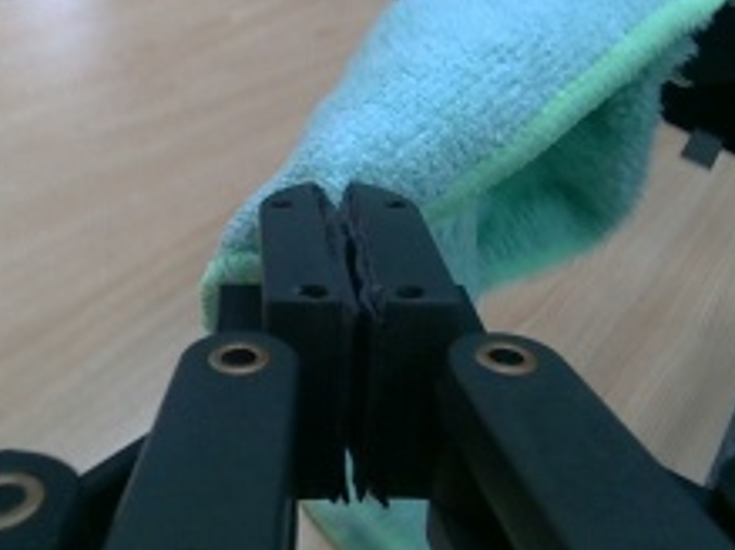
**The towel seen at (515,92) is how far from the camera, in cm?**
The towel seen at (515,92) sits about 13.6 centimeters away.

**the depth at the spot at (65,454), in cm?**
Roughly 24.2 centimeters.

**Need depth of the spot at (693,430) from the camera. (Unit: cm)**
Close to 32.0 centimeters.

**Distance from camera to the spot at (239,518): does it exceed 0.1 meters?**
No.

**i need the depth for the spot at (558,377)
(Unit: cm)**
7.5 centimeters, roughly.

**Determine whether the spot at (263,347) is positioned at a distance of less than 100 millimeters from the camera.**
Yes.

